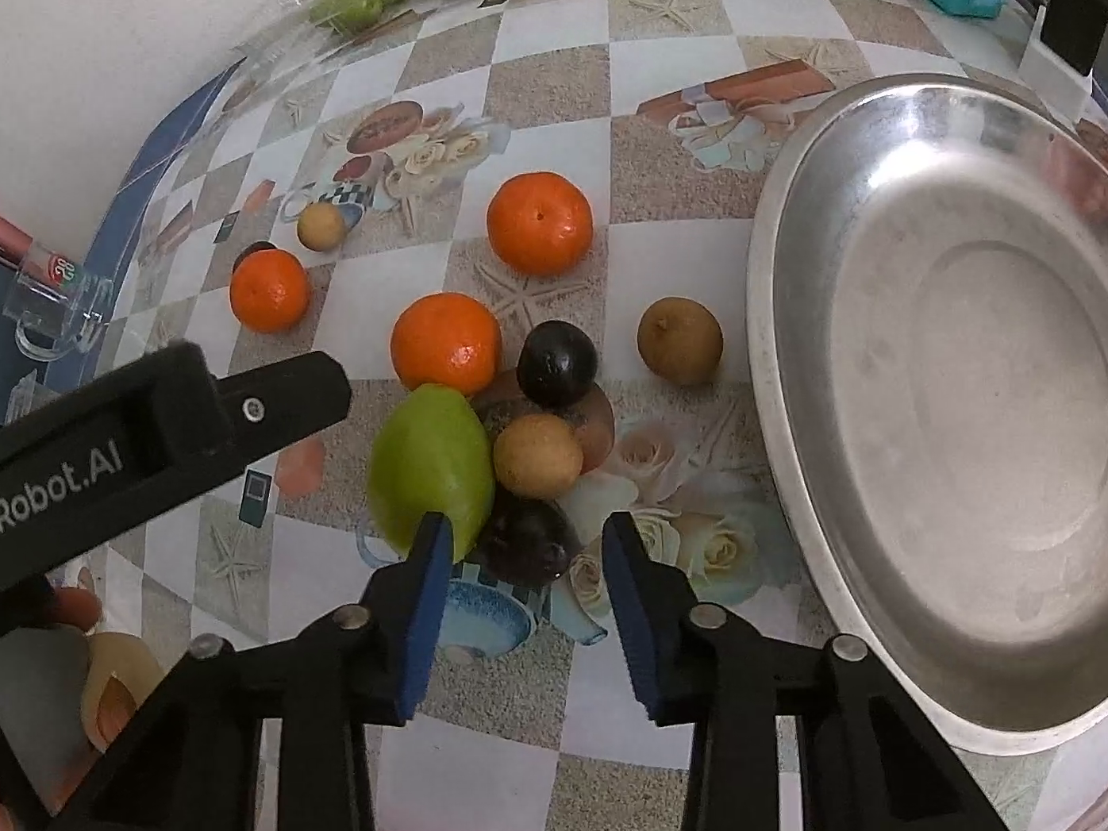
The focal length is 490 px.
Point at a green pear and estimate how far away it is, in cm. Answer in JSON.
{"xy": [433, 467], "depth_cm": 12.7}
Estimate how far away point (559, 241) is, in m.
0.152
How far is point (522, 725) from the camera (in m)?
0.132
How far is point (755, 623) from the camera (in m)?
0.119
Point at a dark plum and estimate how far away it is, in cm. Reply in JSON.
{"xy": [525, 544], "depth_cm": 12.9}
